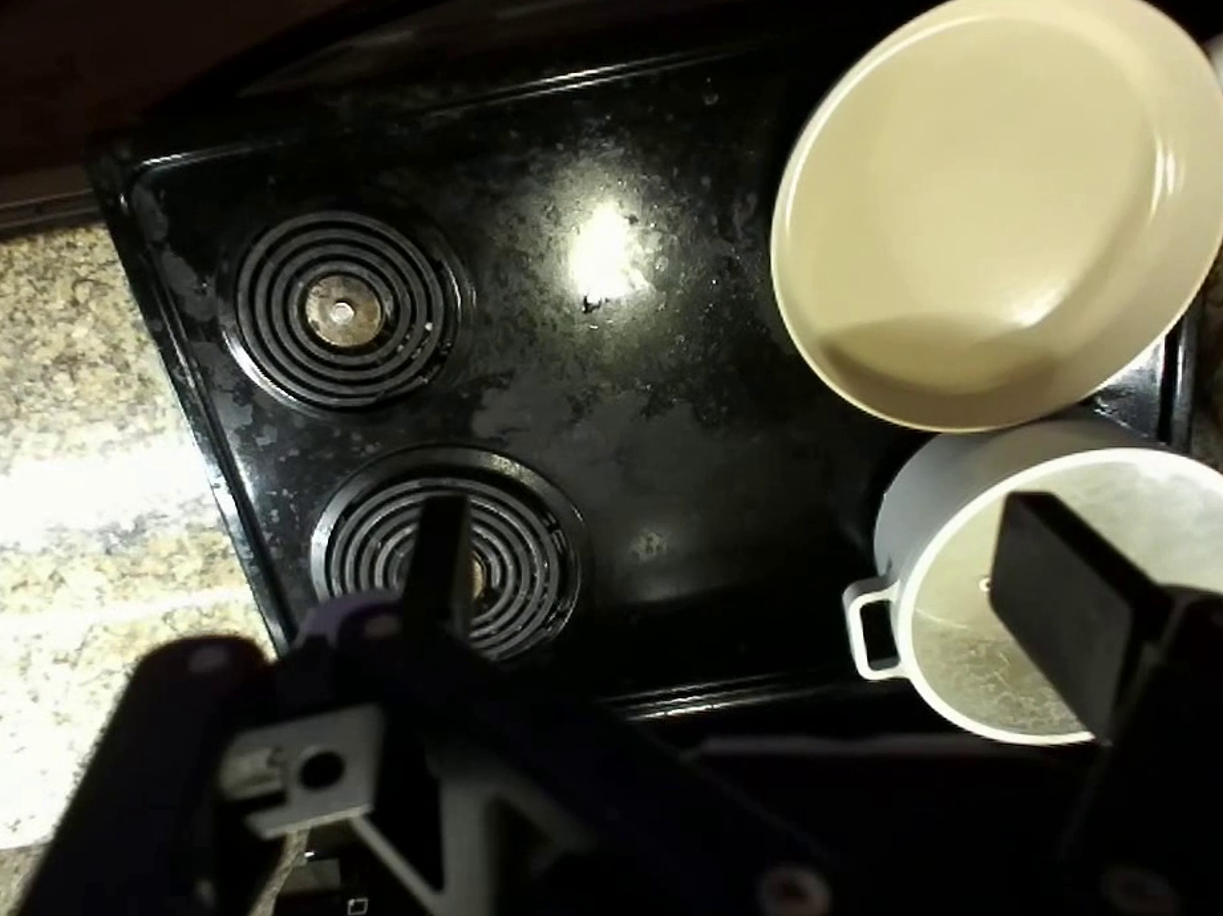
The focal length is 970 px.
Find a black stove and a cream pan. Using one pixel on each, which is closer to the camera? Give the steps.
Black stove: pixel (685, 425), depth ≈ 74.2 cm
Cream pan: pixel (1003, 211), depth ≈ 66.1 cm
Depths: 66.1 < 74.2
Closer: cream pan
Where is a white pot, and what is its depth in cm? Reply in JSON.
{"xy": [911, 517], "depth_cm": 70.2}
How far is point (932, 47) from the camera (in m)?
0.601
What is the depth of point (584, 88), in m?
0.636
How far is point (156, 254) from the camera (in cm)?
67.9
